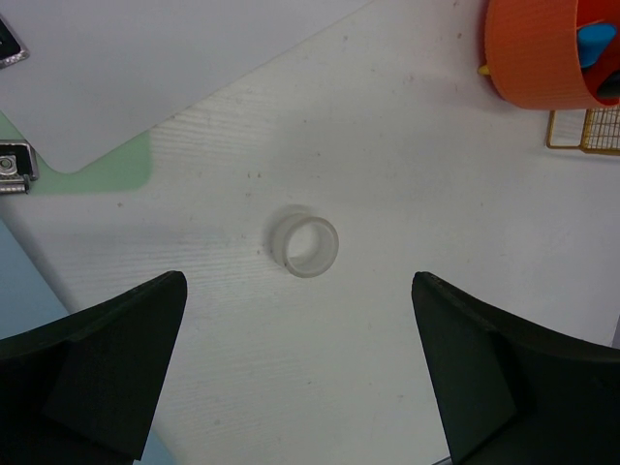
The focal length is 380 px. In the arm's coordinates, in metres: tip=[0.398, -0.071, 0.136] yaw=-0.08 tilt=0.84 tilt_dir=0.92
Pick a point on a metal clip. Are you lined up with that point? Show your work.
Metal clip: at (17, 157)
Going straight down, the gripper lands at: (204, 226)
Error right in the picture: about -0.099 m
Error up in the picture: about 0.049 m
Picture right, in the arm's axes = (cos(yaw), sin(yaw)) = (cos(-0.08), sin(-0.08)) = (0.997, -0.080)
Picture up, in the arm's axes = (-sin(yaw), cos(yaw)) = (0.080, 0.997)
Move = error right * picture right + error up * picture up = -0.099 * (0.997, -0.080) + 0.049 * (0.080, 0.997) = (-0.095, 0.057) m
New position = tip + move = (0.398, -0.071) + (-0.095, 0.057) = (0.303, -0.014) m
Length of the move = sqrt((-0.095)^2 + 0.057^2) = 0.111 m
Lined up (within 0.02 m)? 0.111 >= 0.02, so no
